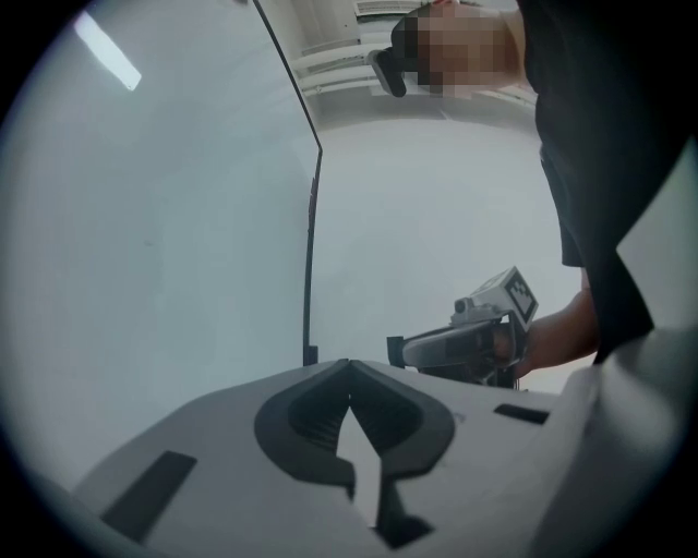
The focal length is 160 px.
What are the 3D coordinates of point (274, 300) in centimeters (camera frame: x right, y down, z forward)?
(-10.9, 3.1, 22.5)

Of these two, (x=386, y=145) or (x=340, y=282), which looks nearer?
(x=340, y=282)

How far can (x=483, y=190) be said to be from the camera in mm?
721

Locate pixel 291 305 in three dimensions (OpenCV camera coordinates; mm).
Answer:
(-99, 46, 270)

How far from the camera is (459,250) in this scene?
0.662 metres

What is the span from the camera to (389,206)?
0.792m

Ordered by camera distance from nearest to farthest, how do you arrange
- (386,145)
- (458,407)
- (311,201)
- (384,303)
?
(458,407) < (311,201) < (384,303) < (386,145)

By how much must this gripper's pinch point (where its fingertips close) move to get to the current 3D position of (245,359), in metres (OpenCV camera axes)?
(-0.127, 0.039, 0.049)

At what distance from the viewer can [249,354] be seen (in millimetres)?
165

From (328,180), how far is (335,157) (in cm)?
24.8

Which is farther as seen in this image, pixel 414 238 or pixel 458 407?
pixel 414 238

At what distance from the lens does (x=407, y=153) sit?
895mm

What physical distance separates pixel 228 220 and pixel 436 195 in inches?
36.86

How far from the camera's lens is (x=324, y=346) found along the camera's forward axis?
66.4 cm

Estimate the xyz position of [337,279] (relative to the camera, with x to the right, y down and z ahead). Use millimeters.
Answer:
(-55, 2, 736)

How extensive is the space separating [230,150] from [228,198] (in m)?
0.064

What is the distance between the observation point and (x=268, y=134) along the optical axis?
20.3 centimetres

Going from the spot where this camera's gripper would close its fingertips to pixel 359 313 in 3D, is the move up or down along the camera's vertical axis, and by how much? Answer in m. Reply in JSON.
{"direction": "down", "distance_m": 0.090}

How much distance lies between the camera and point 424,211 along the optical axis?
0.748m

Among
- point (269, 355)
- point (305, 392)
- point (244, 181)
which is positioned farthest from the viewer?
point (269, 355)

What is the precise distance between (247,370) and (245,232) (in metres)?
0.163

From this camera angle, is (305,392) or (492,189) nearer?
(305,392)

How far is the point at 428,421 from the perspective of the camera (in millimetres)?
42

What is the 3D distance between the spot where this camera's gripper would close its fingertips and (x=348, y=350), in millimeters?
582

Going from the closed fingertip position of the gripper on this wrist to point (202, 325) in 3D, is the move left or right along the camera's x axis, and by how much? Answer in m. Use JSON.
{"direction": "left", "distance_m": 0.140}

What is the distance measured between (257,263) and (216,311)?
8.3cm

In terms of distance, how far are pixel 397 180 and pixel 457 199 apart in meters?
0.348
